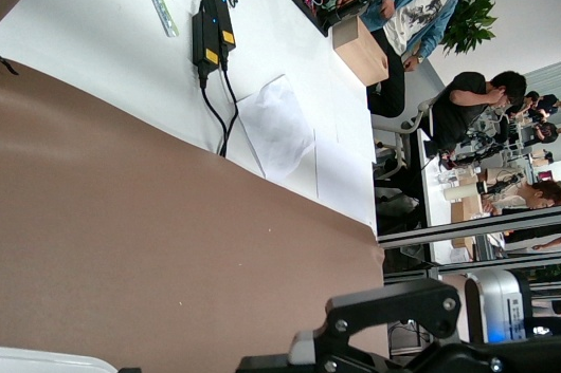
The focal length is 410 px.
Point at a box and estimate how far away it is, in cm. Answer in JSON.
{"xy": [355, 43], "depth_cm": 129.8}
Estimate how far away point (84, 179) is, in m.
0.559
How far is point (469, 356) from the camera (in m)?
0.218
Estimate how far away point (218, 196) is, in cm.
77.0
